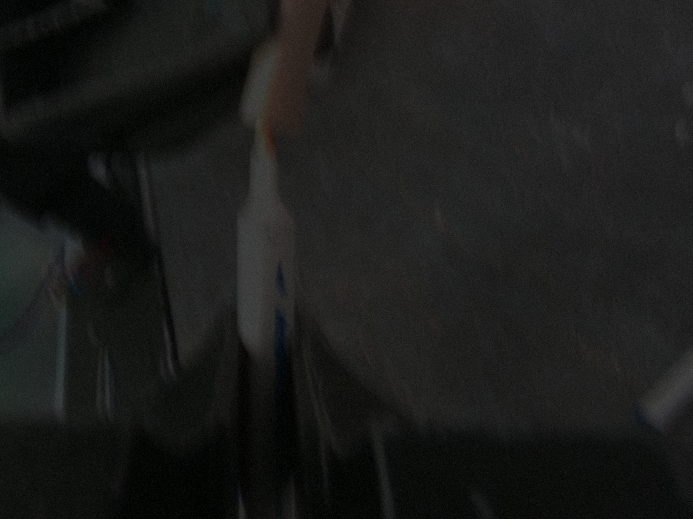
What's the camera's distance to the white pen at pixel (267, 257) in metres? 0.111 meters
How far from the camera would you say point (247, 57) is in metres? 0.110 meters
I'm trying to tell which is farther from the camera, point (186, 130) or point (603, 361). point (603, 361)
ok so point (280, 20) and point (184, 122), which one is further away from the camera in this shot point (184, 122)
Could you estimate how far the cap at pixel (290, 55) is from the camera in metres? 0.105 meters
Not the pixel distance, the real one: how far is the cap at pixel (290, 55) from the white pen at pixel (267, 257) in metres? 0.041 meters
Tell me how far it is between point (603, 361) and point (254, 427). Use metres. 0.194 meters
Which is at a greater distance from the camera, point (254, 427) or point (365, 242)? point (365, 242)
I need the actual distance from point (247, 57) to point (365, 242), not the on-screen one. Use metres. 0.255 meters
